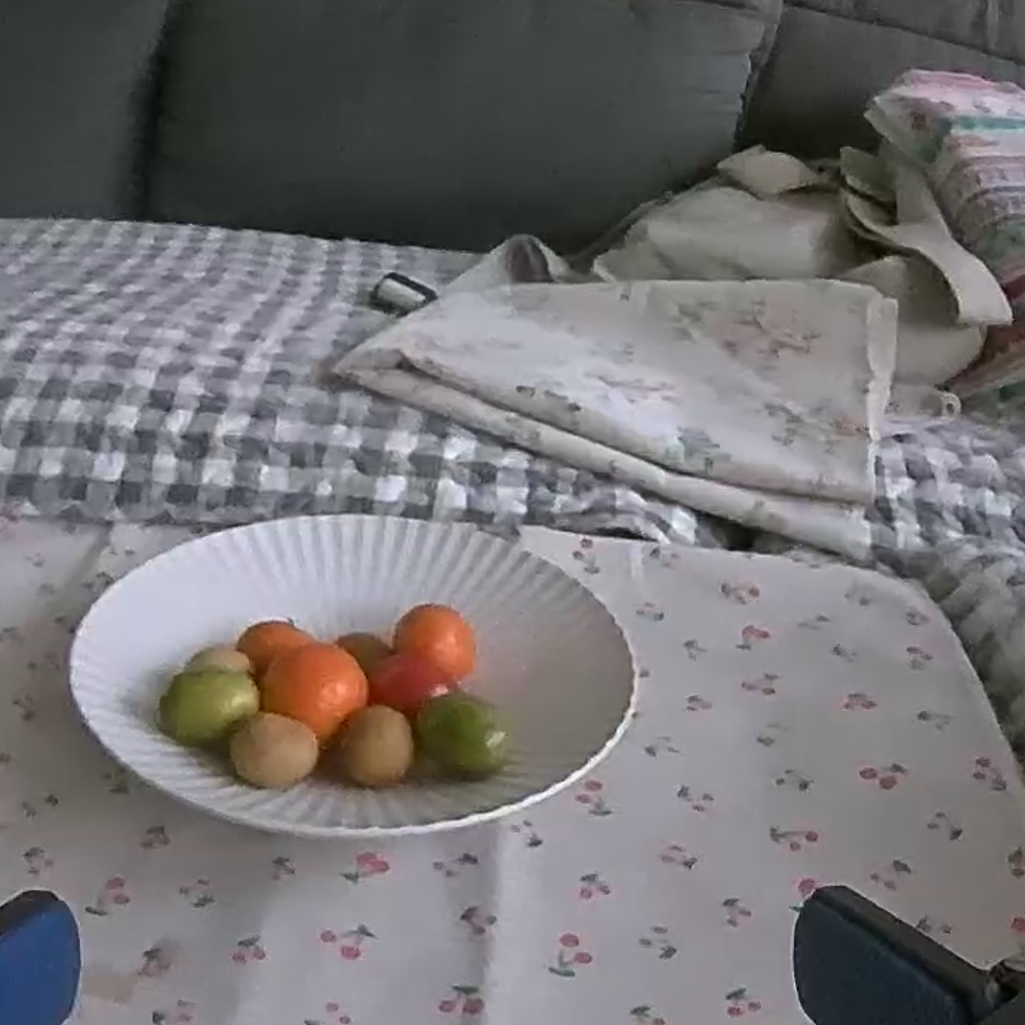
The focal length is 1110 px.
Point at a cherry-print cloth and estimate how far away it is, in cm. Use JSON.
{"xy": [548, 1003], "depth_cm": 32.7}
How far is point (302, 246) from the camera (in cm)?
94.8
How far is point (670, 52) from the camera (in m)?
0.920
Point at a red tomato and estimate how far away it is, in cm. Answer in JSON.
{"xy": [408, 682], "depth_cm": 40.9}
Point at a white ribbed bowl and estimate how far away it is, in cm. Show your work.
Pixel: (556, 661)
Edge pixels: (70, 676), (634, 676)
Span in the image = 634 - 70 = 564 px
Real span ~ 21.3 cm
Distance = focal length * real span / span in the image = 1110 * 21.3 / 564 = 41.9 cm
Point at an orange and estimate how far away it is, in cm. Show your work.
Pixel: (308, 682)
Edge pixels: (272, 662), (358, 710)
Span in the image = sqrt((358 - 272)**2 + (710 - 662)**2) = 98 px
Real span ~ 3.6 cm
Distance = focal length * real span / span in the image = 1110 * 3.6 / 98 = 40.8 cm
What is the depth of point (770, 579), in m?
0.524
